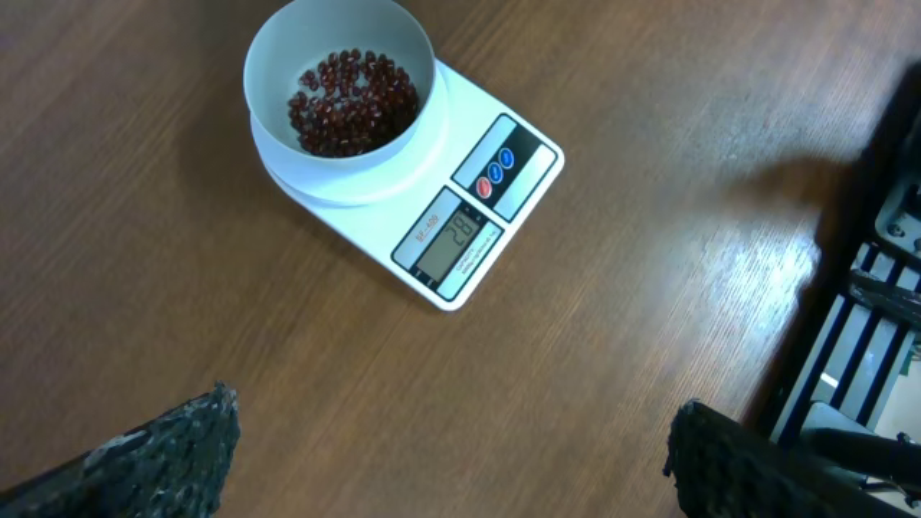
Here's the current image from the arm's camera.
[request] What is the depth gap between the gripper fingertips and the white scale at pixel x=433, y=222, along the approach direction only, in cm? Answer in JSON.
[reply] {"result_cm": 24.8}
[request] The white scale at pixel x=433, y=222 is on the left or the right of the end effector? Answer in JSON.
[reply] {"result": "left"}
